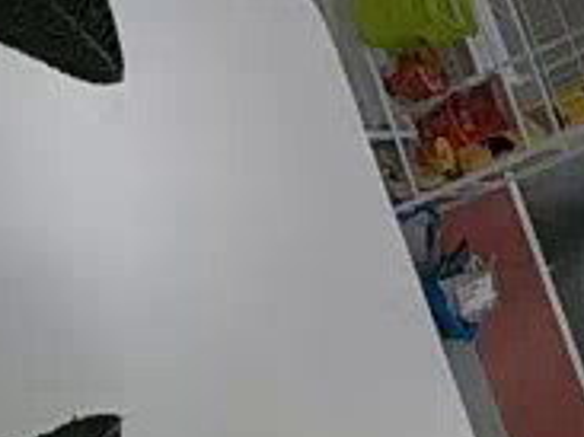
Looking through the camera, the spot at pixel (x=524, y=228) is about 292.2 centimeters away.
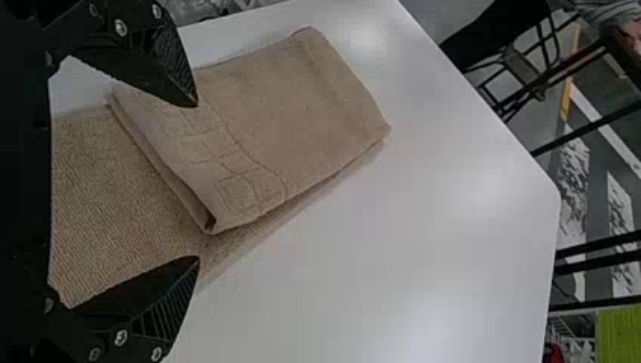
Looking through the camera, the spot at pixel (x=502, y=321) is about 42.2 centimeters away.
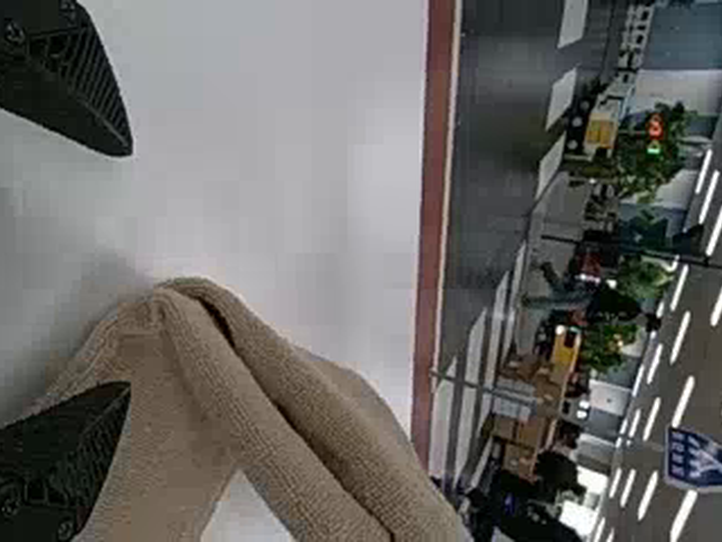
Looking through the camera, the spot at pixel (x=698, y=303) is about 798.3 centimeters away.
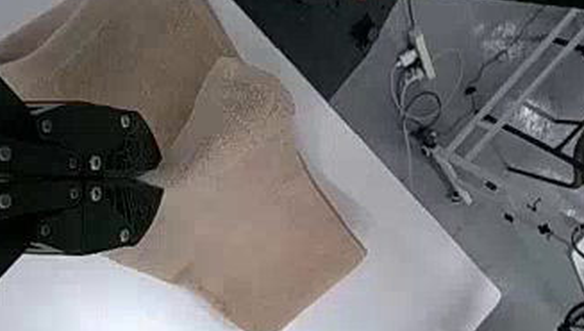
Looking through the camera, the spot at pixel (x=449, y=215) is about 206.9 centimeters away.
